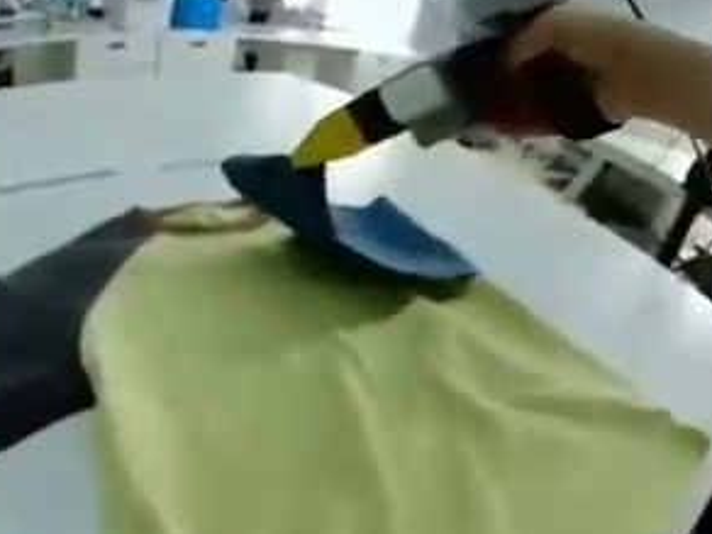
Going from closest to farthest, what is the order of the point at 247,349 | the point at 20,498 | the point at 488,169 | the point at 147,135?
the point at 20,498, the point at 247,349, the point at 147,135, the point at 488,169

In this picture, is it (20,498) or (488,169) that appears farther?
(488,169)

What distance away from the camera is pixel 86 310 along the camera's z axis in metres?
0.288

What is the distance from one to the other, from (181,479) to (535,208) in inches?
23.81

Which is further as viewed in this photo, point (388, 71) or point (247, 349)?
point (388, 71)

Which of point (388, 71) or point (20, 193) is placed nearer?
point (20, 193)

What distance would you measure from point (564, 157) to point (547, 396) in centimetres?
247.8

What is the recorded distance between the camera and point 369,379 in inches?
11.49

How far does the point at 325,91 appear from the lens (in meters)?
1.100

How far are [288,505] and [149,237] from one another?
24.3cm

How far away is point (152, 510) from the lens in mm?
189

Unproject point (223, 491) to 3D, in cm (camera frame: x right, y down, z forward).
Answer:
(-5.8, 9.8, 20.7)

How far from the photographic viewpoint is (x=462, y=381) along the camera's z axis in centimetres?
31.1

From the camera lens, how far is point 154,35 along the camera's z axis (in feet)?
7.010

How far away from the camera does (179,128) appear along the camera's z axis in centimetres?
68.0

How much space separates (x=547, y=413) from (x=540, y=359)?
56mm

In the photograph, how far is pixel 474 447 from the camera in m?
0.266

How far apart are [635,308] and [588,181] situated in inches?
72.44

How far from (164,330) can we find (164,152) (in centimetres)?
36.3

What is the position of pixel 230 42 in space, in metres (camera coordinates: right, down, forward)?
(-0.590, -1.151, 2.386)

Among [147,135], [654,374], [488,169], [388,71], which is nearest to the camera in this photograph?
[654,374]

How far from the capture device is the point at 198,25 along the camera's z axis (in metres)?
2.362

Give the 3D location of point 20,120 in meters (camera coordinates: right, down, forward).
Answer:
(-0.490, -0.247, 0.644)
